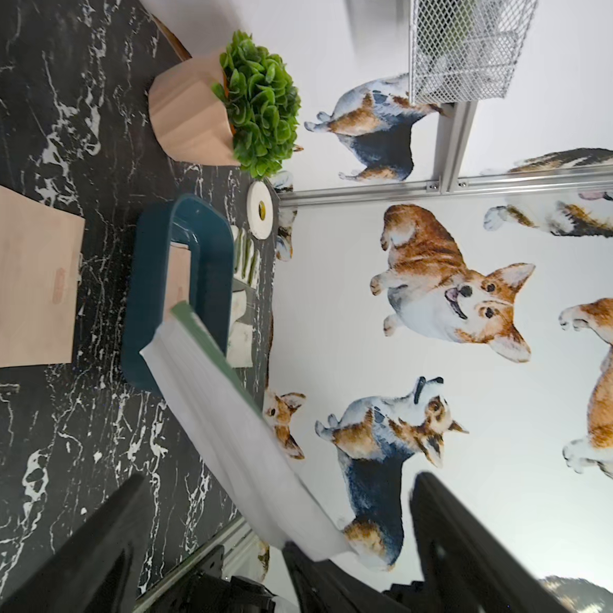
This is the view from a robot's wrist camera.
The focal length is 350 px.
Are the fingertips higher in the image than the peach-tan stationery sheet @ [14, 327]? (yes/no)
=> No
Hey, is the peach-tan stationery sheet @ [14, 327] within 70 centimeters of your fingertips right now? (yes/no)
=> Yes
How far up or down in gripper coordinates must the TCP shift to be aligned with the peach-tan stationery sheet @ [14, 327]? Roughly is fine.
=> Down by 7 centimeters
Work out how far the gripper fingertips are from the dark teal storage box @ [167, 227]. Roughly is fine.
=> Approx. 35 centimeters
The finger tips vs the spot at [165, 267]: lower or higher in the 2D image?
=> Lower
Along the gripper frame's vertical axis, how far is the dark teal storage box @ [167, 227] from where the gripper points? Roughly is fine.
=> Down by 3 centimeters
